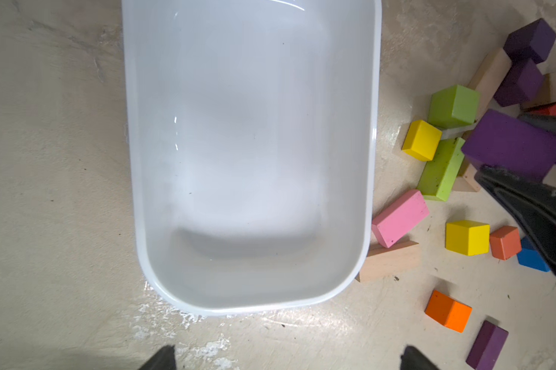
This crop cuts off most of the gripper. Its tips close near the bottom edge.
gripper tip distance to the pink block near (399, 218)	20.3 cm
